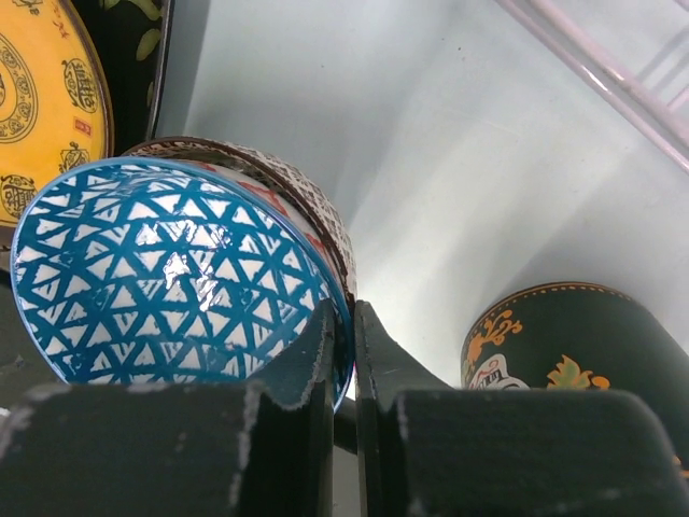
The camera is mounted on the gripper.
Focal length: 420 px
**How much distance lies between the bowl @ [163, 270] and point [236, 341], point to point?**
42 mm.

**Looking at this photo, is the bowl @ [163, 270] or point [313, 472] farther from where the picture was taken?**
The bowl @ [163, 270].

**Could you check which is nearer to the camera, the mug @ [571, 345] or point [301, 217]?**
Point [301, 217].

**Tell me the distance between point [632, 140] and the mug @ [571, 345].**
88 mm.

